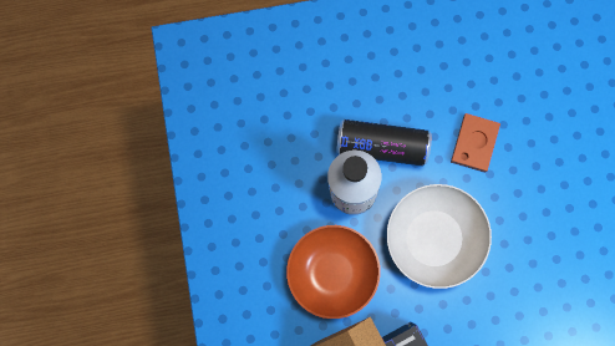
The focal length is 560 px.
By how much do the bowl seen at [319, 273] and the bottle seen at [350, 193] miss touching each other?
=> 22 millimeters
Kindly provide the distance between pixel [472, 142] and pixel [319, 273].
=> 303 millimeters
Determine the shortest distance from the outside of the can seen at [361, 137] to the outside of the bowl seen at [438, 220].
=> 35 millimeters
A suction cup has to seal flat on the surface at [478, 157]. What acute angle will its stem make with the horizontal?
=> 90°
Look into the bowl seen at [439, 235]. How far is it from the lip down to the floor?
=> 44 millimeters
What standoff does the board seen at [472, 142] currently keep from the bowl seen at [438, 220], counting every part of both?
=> 52 millimeters
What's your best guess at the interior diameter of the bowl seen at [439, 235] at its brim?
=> 144 millimeters
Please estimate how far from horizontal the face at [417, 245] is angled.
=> 0°
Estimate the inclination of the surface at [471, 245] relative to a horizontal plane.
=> 43°
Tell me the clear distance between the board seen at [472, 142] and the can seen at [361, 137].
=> 38 millimeters
